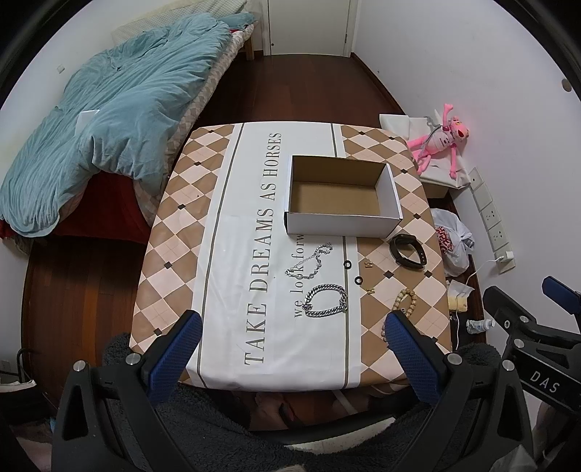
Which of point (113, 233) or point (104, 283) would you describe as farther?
point (104, 283)

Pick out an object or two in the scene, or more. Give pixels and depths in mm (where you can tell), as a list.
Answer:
- black wristband [407, 250]: 366 mm
- thick silver chain bracelet [325, 301]
- blue quilt [108, 120]
- thin silver chain [311, 261]
- wooden bead bracelet [403, 303]
- table [225, 254]: 361 mm

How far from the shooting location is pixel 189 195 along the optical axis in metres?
0.41

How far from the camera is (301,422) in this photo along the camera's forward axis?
22.73 inches

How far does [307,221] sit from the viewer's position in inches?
12.99

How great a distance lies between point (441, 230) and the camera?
697mm

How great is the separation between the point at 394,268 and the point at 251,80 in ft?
5.98

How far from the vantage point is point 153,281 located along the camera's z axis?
13.32 inches

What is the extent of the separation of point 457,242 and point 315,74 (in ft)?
5.63

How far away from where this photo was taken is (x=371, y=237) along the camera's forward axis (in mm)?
374

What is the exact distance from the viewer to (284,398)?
602 millimetres

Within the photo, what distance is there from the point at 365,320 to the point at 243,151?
0.42 metres

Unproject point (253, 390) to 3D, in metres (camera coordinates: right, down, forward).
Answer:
(-0.059, 0.221, 0.288)

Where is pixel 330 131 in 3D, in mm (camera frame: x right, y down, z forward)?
(95, -283, 489)

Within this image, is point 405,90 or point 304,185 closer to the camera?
point 304,185

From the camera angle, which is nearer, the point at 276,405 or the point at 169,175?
the point at 169,175

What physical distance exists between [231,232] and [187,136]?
17.14 inches

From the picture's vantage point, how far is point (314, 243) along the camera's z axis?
0.37m
